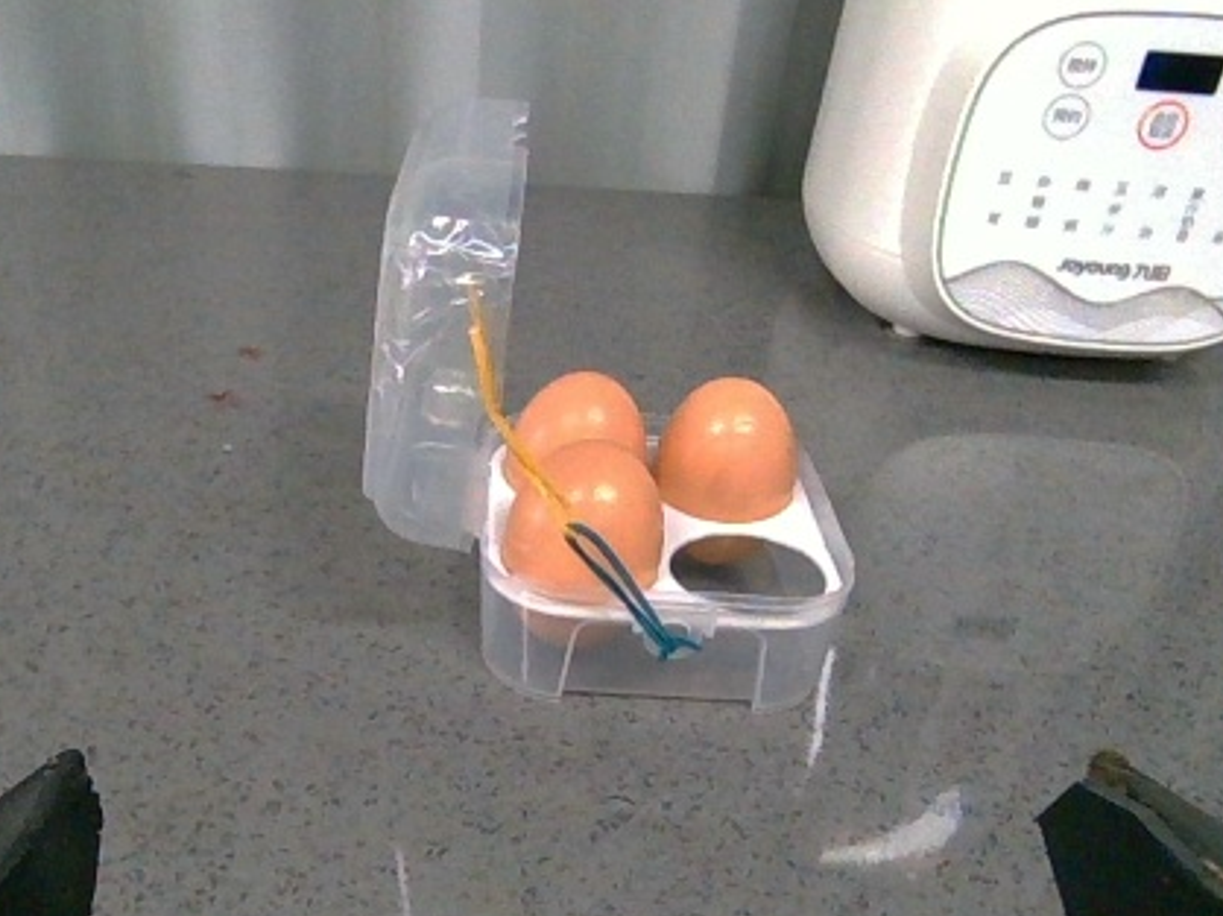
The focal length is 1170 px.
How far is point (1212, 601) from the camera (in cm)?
37.1
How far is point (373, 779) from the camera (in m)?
0.284
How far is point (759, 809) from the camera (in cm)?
28.2
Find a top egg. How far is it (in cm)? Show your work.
Location: (727, 446)
Edges: (659, 450), (797, 450)
Span in the image = 797 - 659 = 138 px
Physical span ≈ 3.8 cm
Distance = focal length · physical span / span in the image = 1170 · 3.8 / 138 = 32.2 cm
